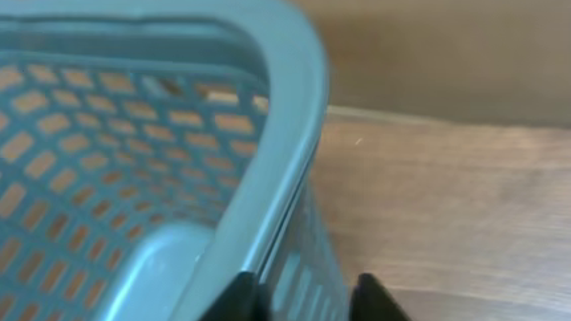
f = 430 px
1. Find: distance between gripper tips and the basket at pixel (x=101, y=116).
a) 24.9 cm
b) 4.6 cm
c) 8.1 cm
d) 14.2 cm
a)
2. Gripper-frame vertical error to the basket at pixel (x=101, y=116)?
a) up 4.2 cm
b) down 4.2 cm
b)
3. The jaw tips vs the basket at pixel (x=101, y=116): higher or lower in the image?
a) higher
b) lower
b)
